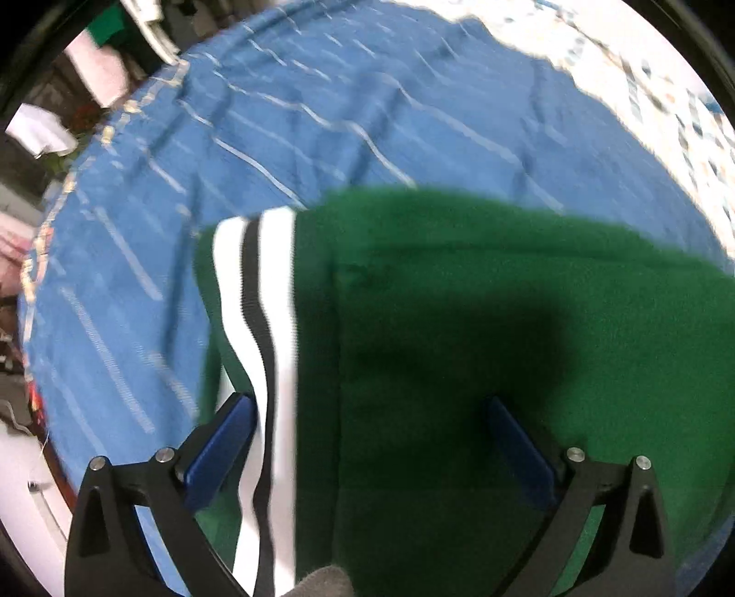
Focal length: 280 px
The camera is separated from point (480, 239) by 0.118 m.
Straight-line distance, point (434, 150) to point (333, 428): 0.168 m.
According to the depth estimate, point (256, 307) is 0.118 m from the camera.
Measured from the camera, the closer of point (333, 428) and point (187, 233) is point (333, 428).
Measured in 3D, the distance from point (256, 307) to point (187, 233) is 0.087 m.
